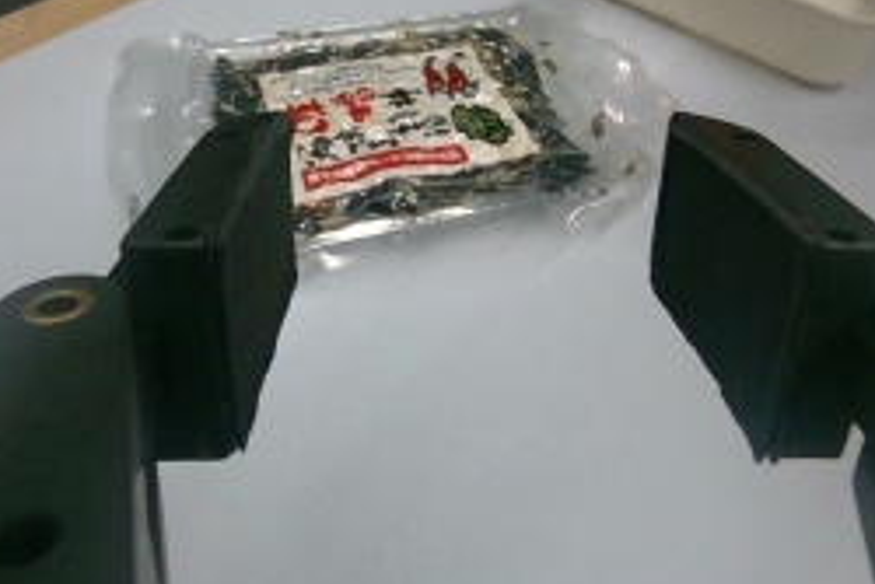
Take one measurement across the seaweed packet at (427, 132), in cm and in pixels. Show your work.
Real span ≈ 27.6 cm
Opposite edges: (114, 162), (671, 110)
Span in pixels = √((671 - 114)² + (162 - 110)²) = 559 px
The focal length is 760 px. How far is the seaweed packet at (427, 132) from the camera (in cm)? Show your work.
Distance = focal length × real span / span in pixels = 760 × 27.6 / 559 = 37.5 cm
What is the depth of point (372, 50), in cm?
42.1
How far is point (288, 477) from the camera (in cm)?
26.2
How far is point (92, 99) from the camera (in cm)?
40.1
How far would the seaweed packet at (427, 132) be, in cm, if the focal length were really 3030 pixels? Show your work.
Distance = focal length × real span / span in pixels = 3030 × 27.6 / 559 = 149.6 cm
